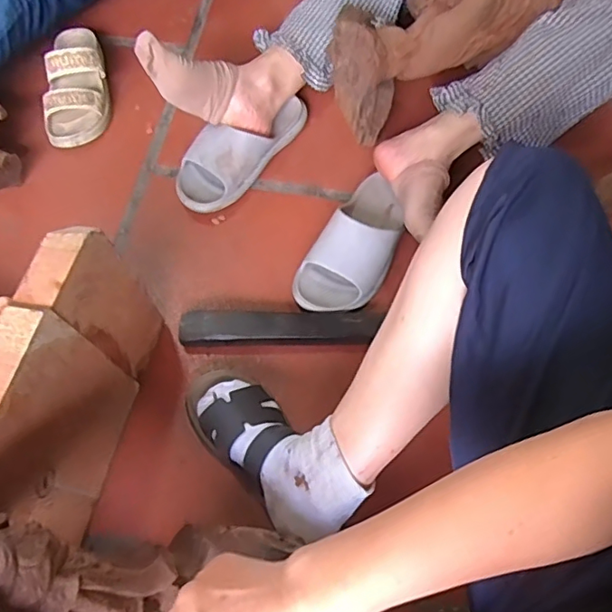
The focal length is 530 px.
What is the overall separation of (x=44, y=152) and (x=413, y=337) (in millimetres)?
661

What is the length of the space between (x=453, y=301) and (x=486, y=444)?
123 millimetres

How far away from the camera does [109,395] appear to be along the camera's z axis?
1.991ft

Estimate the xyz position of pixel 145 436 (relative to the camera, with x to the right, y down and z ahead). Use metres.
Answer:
(-0.195, 0.159, 0.648)

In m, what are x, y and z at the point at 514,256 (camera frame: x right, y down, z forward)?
(0.172, -0.041, 0.439)

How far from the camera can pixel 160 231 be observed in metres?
0.784

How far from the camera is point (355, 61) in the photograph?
0.659 meters

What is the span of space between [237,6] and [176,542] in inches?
34.34

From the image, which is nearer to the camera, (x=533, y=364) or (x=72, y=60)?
(x=533, y=364)

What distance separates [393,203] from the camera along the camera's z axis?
769 mm

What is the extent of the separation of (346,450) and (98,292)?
0.963ft

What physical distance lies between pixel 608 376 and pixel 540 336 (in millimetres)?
57

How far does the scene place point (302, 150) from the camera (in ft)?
2.769

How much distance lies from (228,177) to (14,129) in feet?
1.169

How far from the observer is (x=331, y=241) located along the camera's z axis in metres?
0.702

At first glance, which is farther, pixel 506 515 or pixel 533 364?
pixel 533 364

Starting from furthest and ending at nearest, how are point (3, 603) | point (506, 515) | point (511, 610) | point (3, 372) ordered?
point (3, 372) > point (511, 610) > point (3, 603) > point (506, 515)

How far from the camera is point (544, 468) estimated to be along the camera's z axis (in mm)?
294

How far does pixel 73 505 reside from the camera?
0.565m

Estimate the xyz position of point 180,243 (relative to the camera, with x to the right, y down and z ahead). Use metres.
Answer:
(-0.182, -0.090, 0.774)

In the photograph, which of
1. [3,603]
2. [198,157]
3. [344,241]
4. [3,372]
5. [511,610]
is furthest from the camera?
[198,157]

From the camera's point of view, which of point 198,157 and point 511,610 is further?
point 198,157

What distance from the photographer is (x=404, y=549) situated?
12.24 inches
